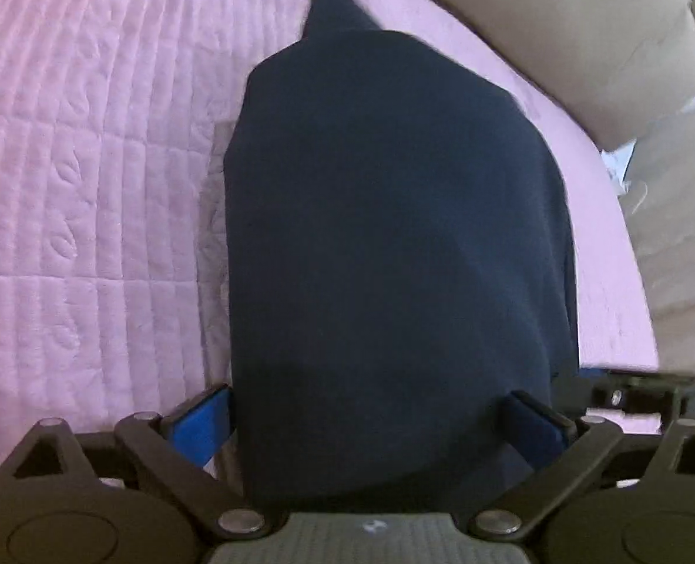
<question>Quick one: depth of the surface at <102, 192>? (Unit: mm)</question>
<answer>about 129 millimetres</answer>
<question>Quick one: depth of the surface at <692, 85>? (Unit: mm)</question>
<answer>about 614 millimetres</answer>
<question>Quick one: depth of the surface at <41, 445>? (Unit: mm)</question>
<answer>about 74 millimetres</answer>
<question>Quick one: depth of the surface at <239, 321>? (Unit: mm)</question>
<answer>about 136 millimetres</answer>
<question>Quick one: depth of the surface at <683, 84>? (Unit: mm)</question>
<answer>about 606 millimetres</answer>
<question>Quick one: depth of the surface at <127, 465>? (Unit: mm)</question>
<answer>about 81 millimetres</answer>
